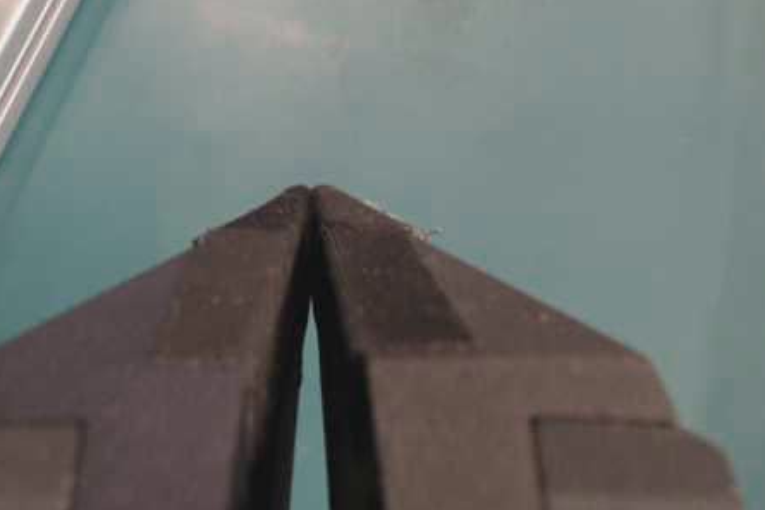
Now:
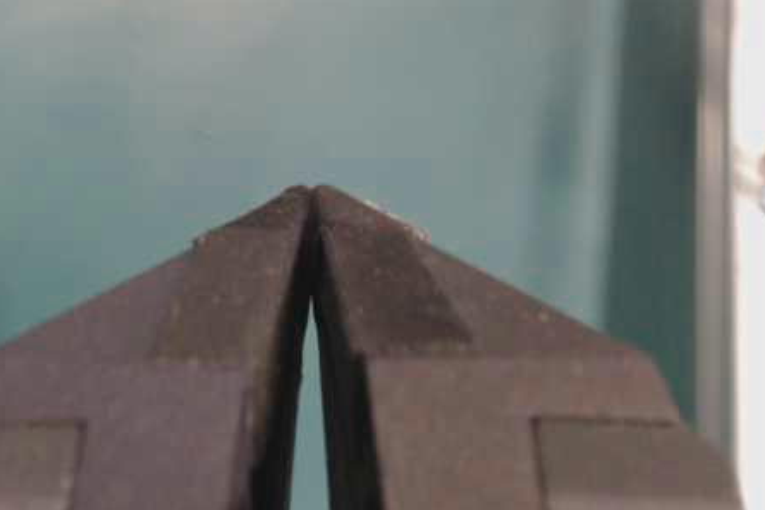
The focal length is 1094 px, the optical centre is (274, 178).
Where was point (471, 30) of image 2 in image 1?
[717, 147]
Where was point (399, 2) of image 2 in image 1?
[642, 111]
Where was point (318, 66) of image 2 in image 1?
[557, 169]
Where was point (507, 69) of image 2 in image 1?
[755, 192]
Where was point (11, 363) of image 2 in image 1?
on the gripper
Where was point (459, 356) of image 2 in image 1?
on the gripper
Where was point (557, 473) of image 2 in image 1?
on the gripper
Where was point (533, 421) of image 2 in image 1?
on the gripper
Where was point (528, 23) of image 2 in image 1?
out of view
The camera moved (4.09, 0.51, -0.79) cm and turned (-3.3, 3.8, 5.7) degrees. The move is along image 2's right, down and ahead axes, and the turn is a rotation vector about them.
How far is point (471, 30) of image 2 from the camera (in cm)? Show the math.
Same point in image 1: (717, 147)
Lens distortion: small
With the camera's turn undone = (717, 147) rotated by (3.3, -3.8, -5.7) degrees = (628, 46)
Parallax in x = 628 - 471 = 157 px
Pixels from centre = 628 - 274 = 354 px
Depth = (focal length · move right - pixels from centre · move ahead) / parallax = (1094 · 4.09 - 354 · (-0.79)) / 157 = (4474.46 - (-279.66)) / 157 = 4754.12 / 157 = 30.3 cm
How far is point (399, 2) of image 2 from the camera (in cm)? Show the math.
Same point in image 1: (642, 111)
Lens distortion: small
With the camera's turn undone = (642, 111) rotated by (3.3, -3.8, -5.7) degrees = (554, 17)
Parallax in x = 554 - 399 = 155 px
Pixels from centre = 554 - 274 = 280 px
Depth = (focal length · move right - pixels from centre · move ahead) / parallax = (1094 · 4.09 - 280 · (-0.79)) / 155 = (4474.46 - (-221.2)) / 155 = 4695.66 / 155 = 30.3 cm
